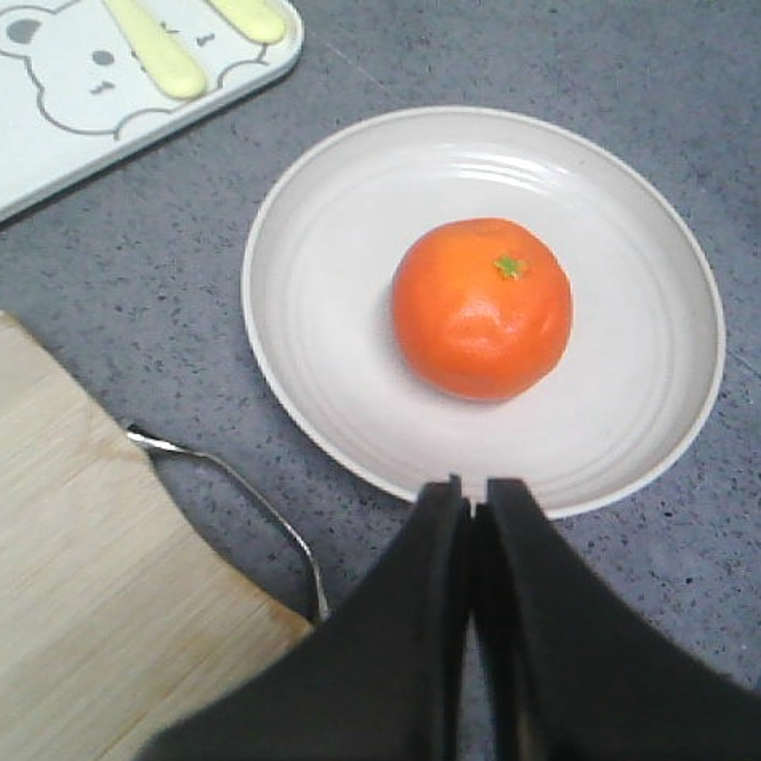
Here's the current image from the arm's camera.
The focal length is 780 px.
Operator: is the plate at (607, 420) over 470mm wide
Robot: No
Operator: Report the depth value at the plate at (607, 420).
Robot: 32.9cm
